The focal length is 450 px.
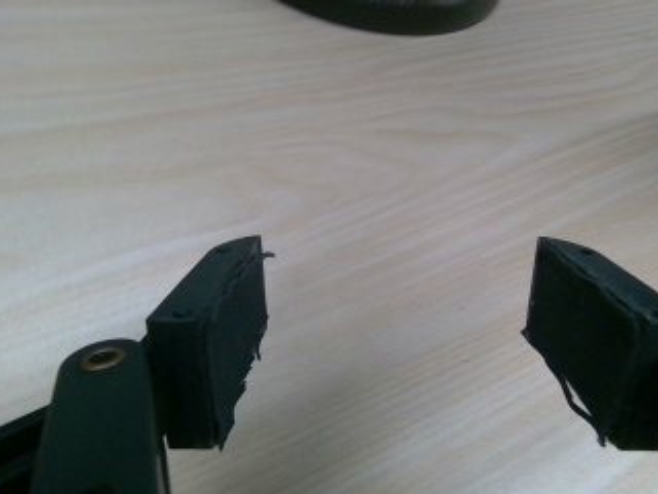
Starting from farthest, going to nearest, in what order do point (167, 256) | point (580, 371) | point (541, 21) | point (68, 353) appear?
point (541, 21) > point (167, 256) > point (68, 353) > point (580, 371)

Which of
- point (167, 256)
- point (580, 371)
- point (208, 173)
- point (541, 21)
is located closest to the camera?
point (580, 371)

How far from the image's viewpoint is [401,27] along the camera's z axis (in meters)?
0.236

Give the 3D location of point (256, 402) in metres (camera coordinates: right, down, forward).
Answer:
(-0.021, 0.044, 0.129)

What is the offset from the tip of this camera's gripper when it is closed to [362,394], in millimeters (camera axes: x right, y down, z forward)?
(-8, 37, 22)

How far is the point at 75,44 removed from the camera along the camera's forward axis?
197 mm

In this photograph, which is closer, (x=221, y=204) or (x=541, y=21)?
(x=221, y=204)

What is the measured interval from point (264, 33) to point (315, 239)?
0.122 metres

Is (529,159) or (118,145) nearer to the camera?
(118,145)

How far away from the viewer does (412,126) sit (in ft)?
0.667

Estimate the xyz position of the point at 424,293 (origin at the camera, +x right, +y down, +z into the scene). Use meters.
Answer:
(0.034, 0.016, 0.157)

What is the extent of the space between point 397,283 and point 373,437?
53 mm

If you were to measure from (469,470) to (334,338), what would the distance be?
2.19 inches

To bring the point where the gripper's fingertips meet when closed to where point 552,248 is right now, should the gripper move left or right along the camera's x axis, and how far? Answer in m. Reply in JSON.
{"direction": "right", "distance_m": 0.029}

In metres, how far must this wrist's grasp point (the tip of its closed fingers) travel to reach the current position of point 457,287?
0.056

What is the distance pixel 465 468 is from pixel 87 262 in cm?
13.1

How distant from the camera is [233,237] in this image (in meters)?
0.158

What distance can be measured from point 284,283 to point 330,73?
0.379 feet

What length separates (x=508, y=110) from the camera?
0.222m

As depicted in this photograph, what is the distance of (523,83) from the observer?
0.238m

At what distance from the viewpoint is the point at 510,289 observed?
0.163 metres

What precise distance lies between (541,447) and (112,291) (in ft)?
0.462

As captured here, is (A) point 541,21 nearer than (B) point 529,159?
No

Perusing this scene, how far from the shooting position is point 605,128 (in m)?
0.228

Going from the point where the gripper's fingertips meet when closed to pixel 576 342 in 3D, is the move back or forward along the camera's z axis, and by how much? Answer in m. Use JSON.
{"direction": "back", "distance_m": 0.032}

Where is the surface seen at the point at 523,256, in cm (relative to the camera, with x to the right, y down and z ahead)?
(7.8, 0.4, 17.3)

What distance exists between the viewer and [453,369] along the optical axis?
143mm
